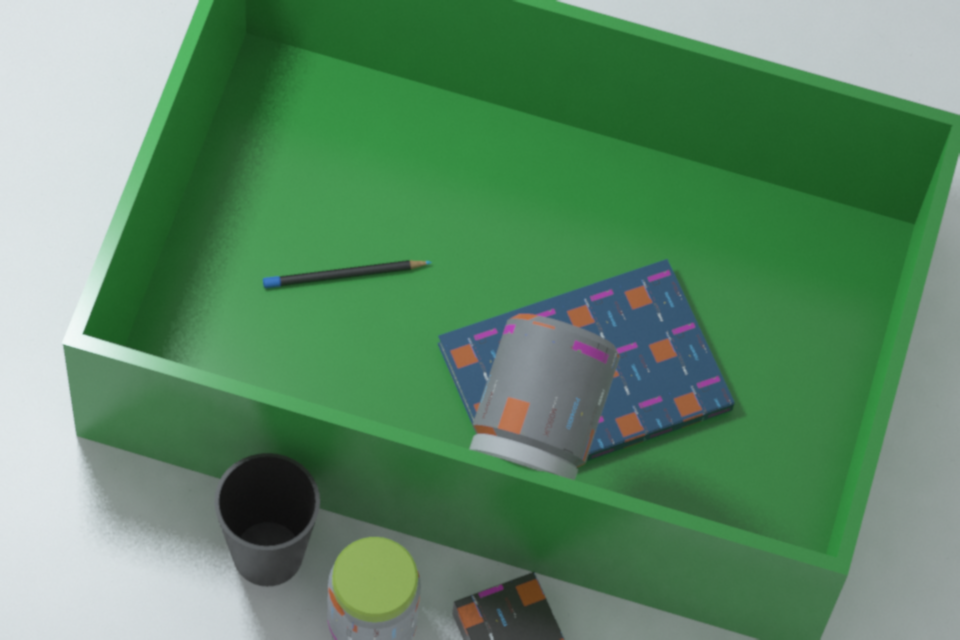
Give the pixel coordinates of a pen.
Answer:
(342, 273)

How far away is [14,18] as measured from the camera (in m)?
2.685

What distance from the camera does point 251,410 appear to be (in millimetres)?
2378

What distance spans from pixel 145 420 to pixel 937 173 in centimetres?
64.4

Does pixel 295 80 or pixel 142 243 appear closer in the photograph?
pixel 142 243

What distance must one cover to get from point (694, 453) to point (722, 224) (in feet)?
0.680

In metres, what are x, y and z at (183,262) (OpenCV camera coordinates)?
(-0.239, -0.046, 2.591)

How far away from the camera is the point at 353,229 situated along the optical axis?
2.613m

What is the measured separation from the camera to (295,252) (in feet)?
8.532

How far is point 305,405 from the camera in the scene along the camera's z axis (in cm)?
235.9

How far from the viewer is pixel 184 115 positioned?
8.283ft

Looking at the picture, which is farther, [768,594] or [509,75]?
[509,75]

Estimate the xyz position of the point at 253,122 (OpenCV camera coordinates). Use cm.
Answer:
(-18.7, -16.3, 265.1)

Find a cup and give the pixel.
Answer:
(267, 516)

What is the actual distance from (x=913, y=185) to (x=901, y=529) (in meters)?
0.281

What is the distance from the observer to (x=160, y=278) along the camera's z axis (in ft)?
8.477

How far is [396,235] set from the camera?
8.571 ft

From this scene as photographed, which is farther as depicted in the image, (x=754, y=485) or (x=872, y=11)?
(x=872, y=11)

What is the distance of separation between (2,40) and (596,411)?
64.5 cm
